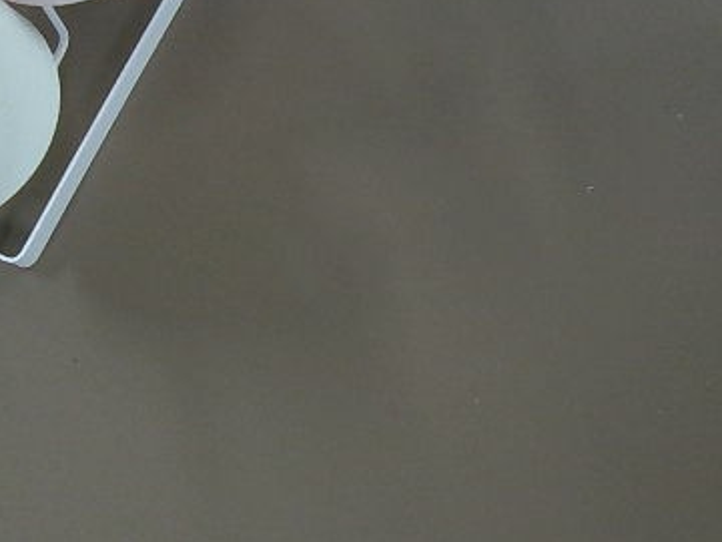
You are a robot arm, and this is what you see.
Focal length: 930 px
> Estimate depth: pixel column 586, row 308. Tell me briefly.
The depth is 352 mm.
> What's the range from the camera to pixel column 528, row 171? Tell me briefly.
It's about 359 mm away.
> What's the straight distance from pixel column 606, row 77 over to pixel column 241, row 478? Tell me briefly.
approx 208 mm
> how far away is pixel column 69, row 217 from the camera in this shot
Tell me briefly.
Roughly 359 mm from the viewpoint.
> 170 mm: is pixel column 376, row 155 farther than that from the camera? (Y/N)
Y
> Pixel column 241, row 478: more than 480 mm from the lens or not? (Y/N)
N
> Now find how far pixel column 163, row 77 is from pixel column 586, row 308. Tell me briefly.
My estimate is 187 mm.
